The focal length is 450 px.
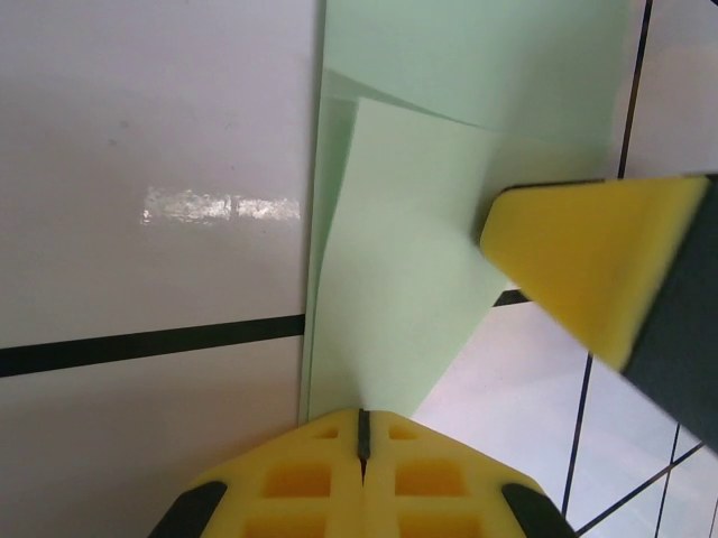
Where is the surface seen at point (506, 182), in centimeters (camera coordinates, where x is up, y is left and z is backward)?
(2.2, -3.7, -10.8)

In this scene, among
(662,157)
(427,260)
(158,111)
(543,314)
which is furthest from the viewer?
(662,157)

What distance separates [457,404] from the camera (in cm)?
11.4

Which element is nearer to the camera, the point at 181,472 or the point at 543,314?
the point at 181,472

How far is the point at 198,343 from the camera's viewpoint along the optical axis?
0.072 meters

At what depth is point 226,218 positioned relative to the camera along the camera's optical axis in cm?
7.1

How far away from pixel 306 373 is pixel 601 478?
152 mm

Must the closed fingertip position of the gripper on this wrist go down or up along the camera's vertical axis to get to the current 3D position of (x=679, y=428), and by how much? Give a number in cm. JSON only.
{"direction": "down", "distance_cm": 4.3}

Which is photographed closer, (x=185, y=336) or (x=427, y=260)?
(x=185, y=336)

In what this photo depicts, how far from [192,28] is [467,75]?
0.057 meters

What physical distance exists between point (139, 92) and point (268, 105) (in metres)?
0.019

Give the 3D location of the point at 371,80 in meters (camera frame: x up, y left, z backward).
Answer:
(0.035, -0.003, -0.082)

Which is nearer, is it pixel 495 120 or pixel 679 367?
pixel 679 367

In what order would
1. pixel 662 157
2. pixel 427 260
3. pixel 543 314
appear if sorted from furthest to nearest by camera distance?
1. pixel 662 157
2. pixel 543 314
3. pixel 427 260

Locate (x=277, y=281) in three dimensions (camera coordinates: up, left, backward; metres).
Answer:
(-0.002, 0.014, -0.078)

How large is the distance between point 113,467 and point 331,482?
0.034m

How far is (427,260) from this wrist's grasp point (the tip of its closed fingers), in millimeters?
40

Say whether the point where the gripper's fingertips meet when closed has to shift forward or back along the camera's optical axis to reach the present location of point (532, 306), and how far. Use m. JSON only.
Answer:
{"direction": "forward", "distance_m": 0.031}

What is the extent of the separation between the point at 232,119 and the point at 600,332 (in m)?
0.072

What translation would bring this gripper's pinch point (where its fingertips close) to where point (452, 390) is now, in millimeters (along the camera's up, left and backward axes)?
(4, -23, -18)

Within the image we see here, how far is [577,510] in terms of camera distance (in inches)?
6.57

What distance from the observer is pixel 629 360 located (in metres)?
0.076

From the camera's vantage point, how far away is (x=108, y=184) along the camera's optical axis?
0.200 feet

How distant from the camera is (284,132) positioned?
0.243ft

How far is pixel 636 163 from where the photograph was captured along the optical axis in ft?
0.472

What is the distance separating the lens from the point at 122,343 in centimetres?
6.6
